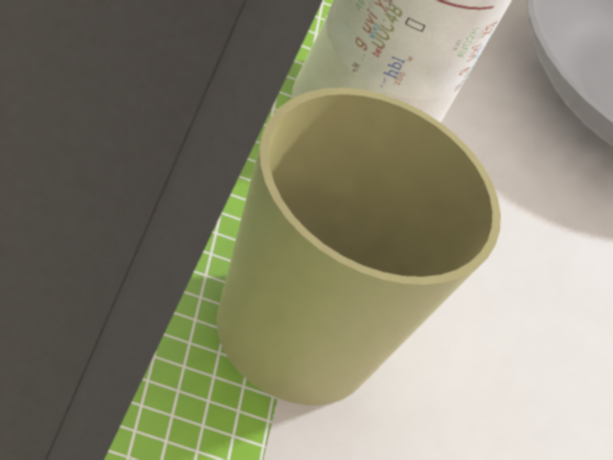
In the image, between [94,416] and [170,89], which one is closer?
[170,89]

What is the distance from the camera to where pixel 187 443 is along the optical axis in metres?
0.579

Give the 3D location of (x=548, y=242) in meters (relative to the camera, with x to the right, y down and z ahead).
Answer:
(0.097, 0.005, 0.704)

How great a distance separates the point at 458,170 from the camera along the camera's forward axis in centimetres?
59.3

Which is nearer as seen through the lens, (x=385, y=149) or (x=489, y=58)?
(x=385, y=149)

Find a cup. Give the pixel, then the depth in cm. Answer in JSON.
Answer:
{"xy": [369, 213], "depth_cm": 61.9}

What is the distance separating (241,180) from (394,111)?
9.3 cm

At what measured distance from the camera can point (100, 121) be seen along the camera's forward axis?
36.2 centimetres

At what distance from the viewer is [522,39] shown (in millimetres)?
787

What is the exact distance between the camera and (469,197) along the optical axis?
1.933 ft

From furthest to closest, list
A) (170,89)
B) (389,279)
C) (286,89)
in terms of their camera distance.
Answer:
1. (286,89)
2. (389,279)
3. (170,89)

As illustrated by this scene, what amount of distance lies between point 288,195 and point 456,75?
9.8 cm

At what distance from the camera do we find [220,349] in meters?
0.610

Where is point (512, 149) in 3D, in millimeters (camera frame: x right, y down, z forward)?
(87, -34, 734)

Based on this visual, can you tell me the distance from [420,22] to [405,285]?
0.138 m

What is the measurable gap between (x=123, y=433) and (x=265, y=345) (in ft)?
0.182

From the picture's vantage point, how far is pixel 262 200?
55.2 cm

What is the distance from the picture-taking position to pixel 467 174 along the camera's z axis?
1.936ft
